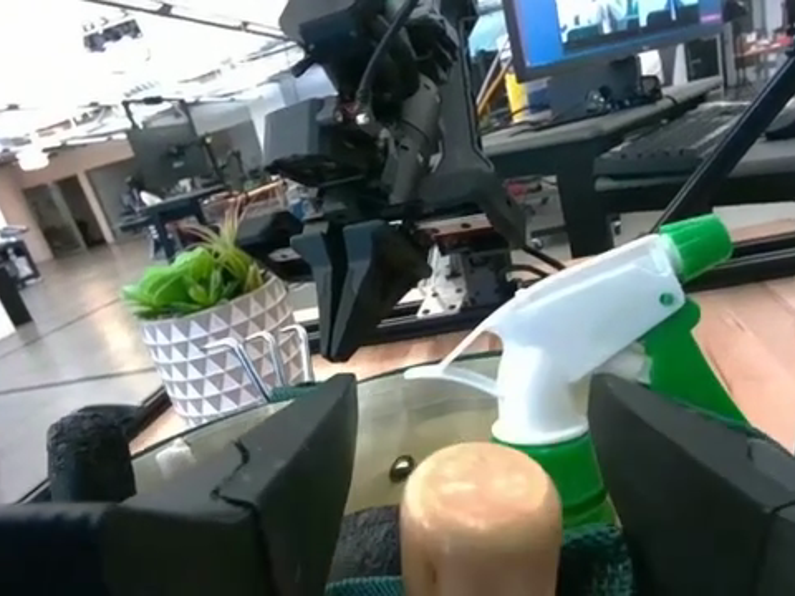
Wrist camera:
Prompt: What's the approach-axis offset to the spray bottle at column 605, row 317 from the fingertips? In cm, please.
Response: 4.3 cm

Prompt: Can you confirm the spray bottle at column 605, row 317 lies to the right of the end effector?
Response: yes

